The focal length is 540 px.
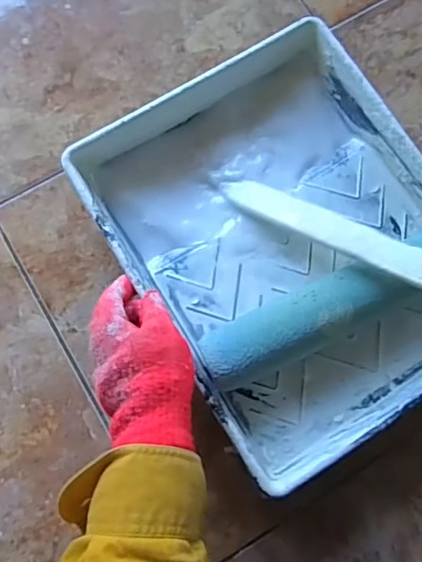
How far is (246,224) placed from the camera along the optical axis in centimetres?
51.7

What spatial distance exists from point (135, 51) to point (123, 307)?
307mm

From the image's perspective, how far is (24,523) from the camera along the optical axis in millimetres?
492

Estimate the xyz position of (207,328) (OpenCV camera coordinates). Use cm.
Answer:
(-0.2, 4.4, 49.1)

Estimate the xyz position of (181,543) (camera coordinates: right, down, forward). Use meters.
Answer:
(-0.018, 0.170, 0.348)

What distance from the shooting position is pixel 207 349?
44.1 centimetres

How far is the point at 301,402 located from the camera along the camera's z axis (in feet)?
1.56

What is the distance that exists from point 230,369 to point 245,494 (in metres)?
0.14

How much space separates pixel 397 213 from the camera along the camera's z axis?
515mm

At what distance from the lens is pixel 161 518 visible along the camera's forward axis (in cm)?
34.7

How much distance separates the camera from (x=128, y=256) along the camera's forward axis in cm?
47.3

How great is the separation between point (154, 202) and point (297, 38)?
211 mm

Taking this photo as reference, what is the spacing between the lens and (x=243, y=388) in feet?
1.57

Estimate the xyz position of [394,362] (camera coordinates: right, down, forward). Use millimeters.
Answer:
(168, 75, 484)

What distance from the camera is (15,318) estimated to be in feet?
1.73

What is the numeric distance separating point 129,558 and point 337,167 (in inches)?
15.31
